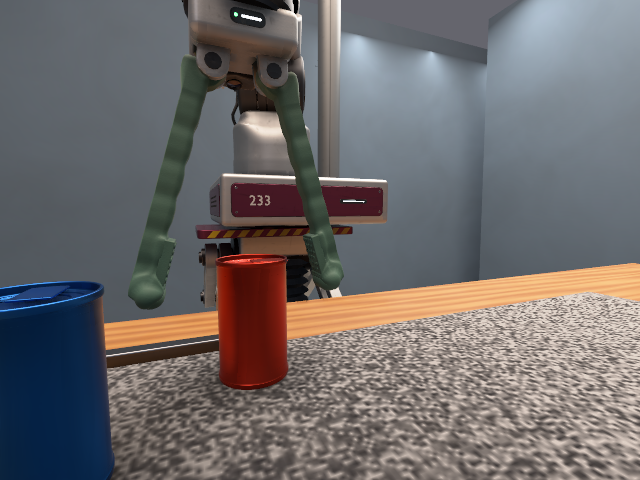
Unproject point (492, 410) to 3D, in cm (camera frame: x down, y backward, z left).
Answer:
(9.5, -17.6, -9.6)

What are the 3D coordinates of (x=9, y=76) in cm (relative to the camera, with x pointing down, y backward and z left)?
(-57.1, -110.3, 108.5)

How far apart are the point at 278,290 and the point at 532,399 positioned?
6.49 inches

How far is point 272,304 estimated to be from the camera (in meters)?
0.20

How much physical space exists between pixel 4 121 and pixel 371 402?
61.02 inches

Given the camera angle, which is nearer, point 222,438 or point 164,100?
point 222,438

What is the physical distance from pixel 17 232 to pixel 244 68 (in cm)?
140.7

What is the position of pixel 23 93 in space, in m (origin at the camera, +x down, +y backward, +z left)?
(-0.520, -1.121, 1.052)

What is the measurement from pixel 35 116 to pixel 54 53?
0.24 m

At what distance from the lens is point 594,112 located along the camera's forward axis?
3.984 feet

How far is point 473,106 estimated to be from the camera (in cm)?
191.1

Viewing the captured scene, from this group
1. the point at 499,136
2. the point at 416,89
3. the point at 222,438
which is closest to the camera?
the point at 222,438

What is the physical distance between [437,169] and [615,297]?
1.54 metres

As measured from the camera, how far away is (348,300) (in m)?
0.43

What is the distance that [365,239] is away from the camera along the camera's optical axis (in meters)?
1.69

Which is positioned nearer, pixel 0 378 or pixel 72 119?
pixel 0 378

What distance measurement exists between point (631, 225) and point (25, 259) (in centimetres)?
219.1

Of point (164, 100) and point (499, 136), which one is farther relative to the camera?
point (499, 136)

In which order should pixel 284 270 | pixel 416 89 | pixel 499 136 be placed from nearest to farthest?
1. pixel 284 270
2. pixel 499 136
3. pixel 416 89

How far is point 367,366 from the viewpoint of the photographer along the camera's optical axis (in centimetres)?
22.7

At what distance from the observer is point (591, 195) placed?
1233mm

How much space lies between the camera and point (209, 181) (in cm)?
137.6

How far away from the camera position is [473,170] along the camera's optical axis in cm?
194.8
